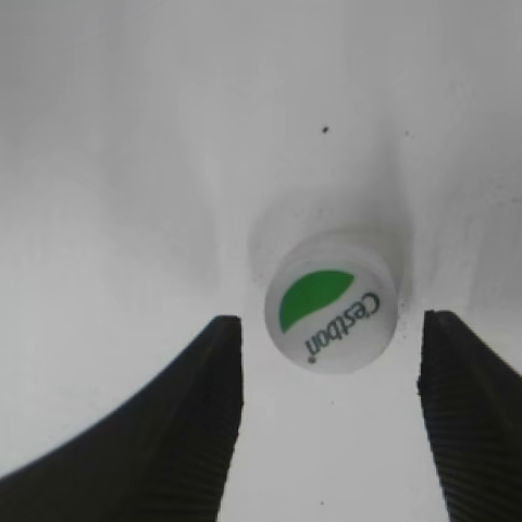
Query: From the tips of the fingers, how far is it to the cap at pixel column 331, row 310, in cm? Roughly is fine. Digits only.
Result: 1
